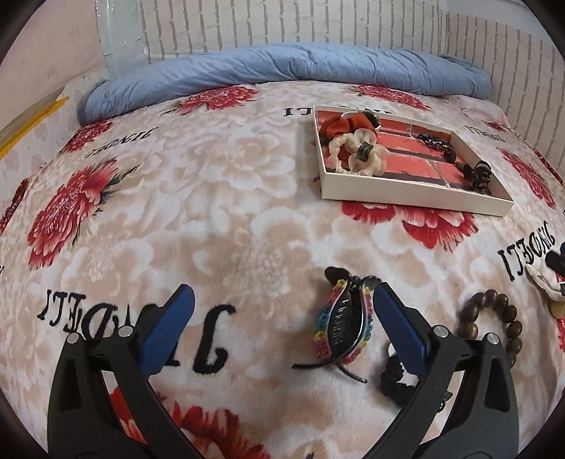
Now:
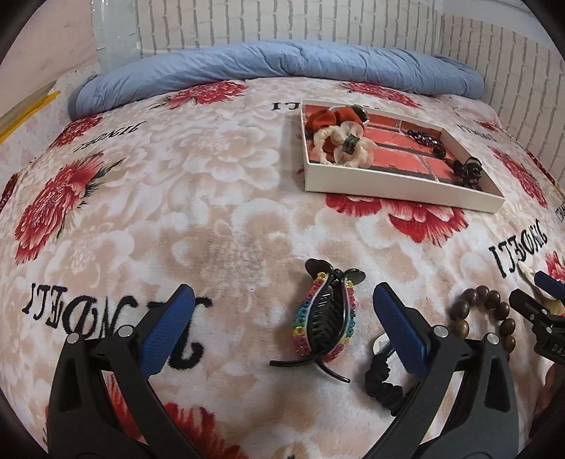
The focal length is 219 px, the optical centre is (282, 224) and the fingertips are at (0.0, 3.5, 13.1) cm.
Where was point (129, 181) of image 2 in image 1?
[144, 188]
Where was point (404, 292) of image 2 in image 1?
[415, 296]
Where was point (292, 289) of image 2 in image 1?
[312, 296]
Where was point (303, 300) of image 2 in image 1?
[323, 306]
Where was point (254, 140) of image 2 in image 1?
[269, 147]
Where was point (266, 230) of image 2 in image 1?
[285, 239]
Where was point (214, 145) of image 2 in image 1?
[229, 153]
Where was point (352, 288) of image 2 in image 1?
[369, 294]
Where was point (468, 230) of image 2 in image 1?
[478, 234]
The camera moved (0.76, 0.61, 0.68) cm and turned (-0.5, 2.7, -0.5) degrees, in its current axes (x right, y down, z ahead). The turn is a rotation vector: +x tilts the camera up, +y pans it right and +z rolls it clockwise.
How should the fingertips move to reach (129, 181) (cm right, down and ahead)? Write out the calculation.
Match in image 1: (144, 188)
Lens distortion: too large to triangulate
Depth by eye: about 24.5 cm
Right of the camera: about -21.3 cm
Down from the camera: about -6.1 cm
Offset = (right, down, depth) - fingertips = (-21.3, -6.1, 24.5) - (0.0, 3.5, 13.1) = (-21.3, -9.6, 11.4) cm
Between the fingers? no
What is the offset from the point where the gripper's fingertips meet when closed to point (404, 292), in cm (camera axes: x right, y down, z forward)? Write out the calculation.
Match in image 1: (415, 296)
Lens distortion: too large to triangulate
Depth by eye: about 15.5 cm
Right of the camera: about 10.1 cm
Down from the camera: about 5.6 cm
Offset = (right, down, depth) - fingertips = (10.1, 5.6, 15.5) - (0.0, 3.5, 13.1) = (10.1, 2.1, 2.4) cm
Between the fingers? no
